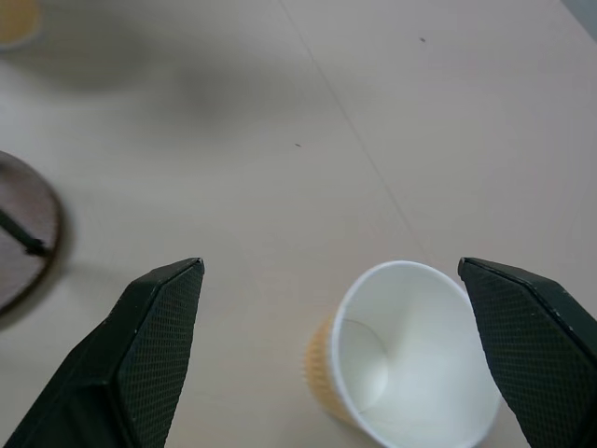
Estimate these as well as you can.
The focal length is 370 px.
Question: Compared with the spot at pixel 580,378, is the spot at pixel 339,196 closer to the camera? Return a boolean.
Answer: false

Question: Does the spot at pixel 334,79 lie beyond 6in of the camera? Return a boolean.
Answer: true

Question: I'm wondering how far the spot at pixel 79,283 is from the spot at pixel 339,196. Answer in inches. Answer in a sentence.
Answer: The distance from the spot at pixel 339,196 to the spot at pixel 79,283 is 6.8in.

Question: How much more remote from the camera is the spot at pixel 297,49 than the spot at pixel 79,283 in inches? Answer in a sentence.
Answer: Compared with the spot at pixel 79,283, the spot at pixel 297,49 is farther from the lens by 4.6in.

